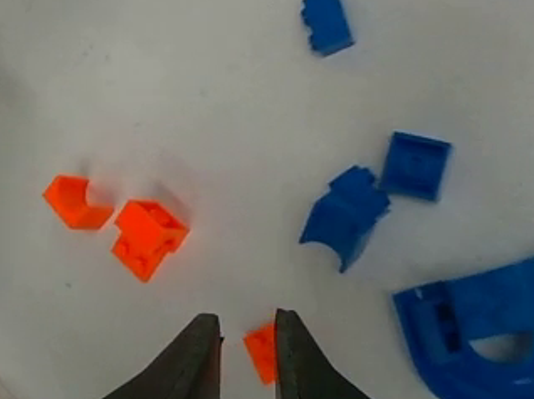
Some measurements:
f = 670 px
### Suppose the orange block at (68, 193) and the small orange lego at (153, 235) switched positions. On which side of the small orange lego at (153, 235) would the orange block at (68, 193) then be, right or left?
right

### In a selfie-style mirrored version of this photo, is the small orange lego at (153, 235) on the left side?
no

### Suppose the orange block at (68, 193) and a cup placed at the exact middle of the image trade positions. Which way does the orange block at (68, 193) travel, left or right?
right

